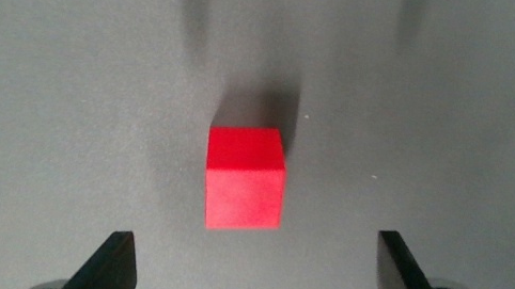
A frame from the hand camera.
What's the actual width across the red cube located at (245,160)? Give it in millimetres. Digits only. 33
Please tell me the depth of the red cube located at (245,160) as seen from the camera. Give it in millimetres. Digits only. 179
